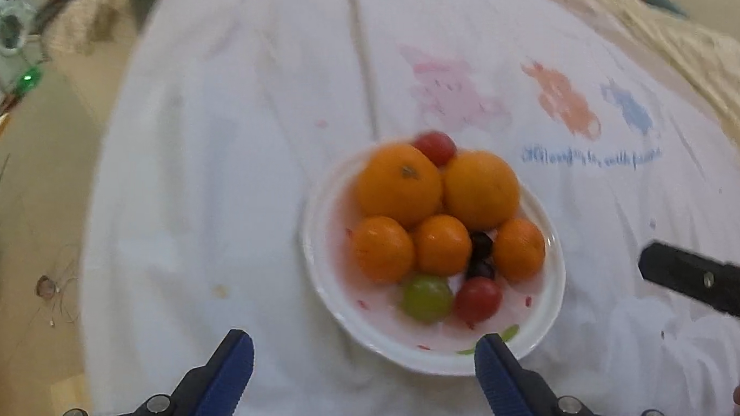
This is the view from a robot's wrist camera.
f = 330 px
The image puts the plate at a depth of 8.0 inches.
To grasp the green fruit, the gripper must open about 1.3 inches.
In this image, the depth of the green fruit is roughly 8.1 inches.
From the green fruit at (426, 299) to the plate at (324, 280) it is 2.6 inches.
